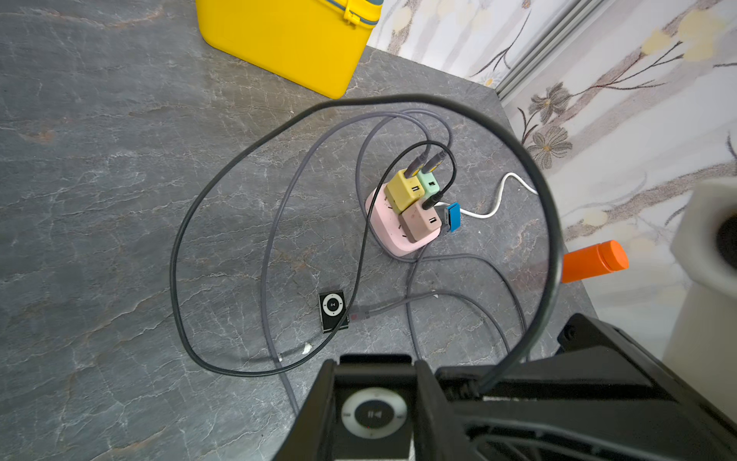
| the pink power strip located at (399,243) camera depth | 34.0 cm. |
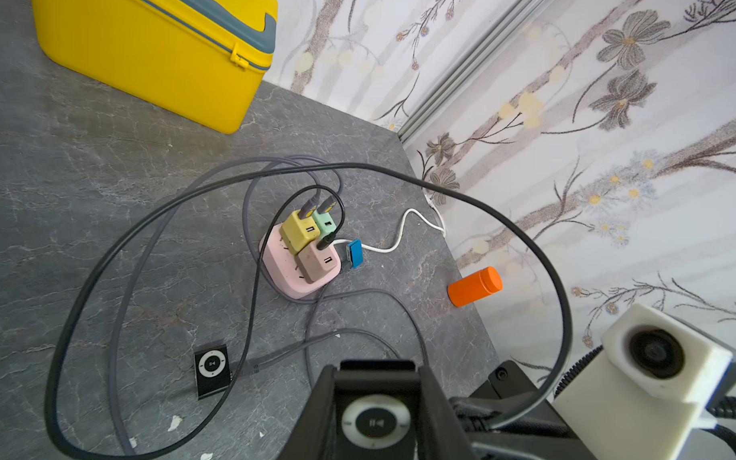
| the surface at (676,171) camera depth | 48.5 cm. |
